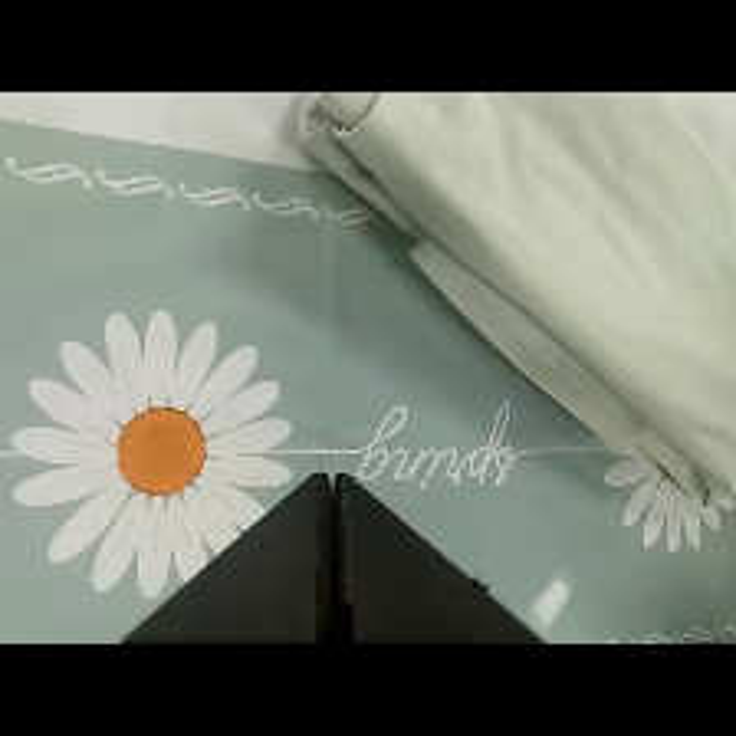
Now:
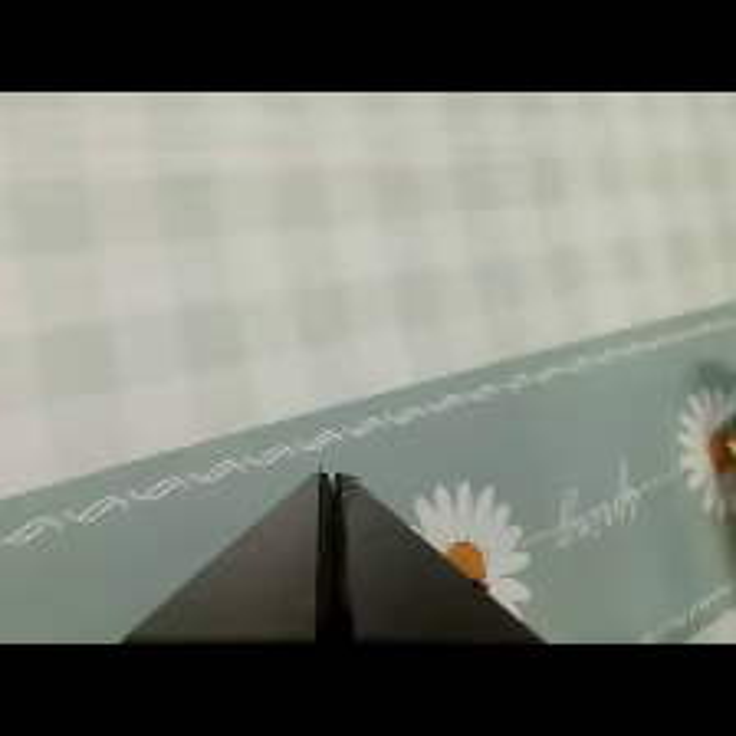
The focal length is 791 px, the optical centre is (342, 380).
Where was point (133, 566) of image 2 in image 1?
[358, 282]
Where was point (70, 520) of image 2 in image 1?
[313, 209]
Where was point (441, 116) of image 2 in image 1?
out of view
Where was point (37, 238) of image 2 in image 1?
out of view
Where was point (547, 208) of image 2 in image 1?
out of view
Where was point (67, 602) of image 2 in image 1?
[289, 290]
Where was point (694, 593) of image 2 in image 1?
out of view
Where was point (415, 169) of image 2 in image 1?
out of view
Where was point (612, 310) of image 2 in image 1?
out of view
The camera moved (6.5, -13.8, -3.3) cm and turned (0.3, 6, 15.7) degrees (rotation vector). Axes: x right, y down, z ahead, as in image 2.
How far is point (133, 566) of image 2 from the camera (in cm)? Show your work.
Match in image 1: (358, 282)
Lens distortion: small
Corrected for the turn = (358, 282) rotated by (-0.3, -6, -15.7) degrees = (249, 296)
Shift in y = 296 - 566 = -270 px
Pixels from centre = 296 - 380 = -84 px
Depth = (focal length × move down - pixels from centre × move ahead) / shift = (791 × (-13.8) - (-84) × (-3.3)) / (-270) = (-10915.8 - 277.2) / (-270) = -11193 / (-270) = 41.5 cm
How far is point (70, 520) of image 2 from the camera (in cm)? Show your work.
Match in image 1: (313, 209)
Lens distortion: small
Corrected for the turn = (313, 209) rotated by (-0.3, -6, -15.7) degrees = (185, 237)
Shift in y = 237 - 520 = -283 px
Pixels from centre = 237 - 380 = -143 px
Depth = (focal length × move down - pixels from centre × move ahead) / shift = (791 × (-13.8) - (-143) × (-3.3)) / (-283) = (-10915.8 - 471.9) / (-283) = -11387.7 / (-283) = 40.2 cm
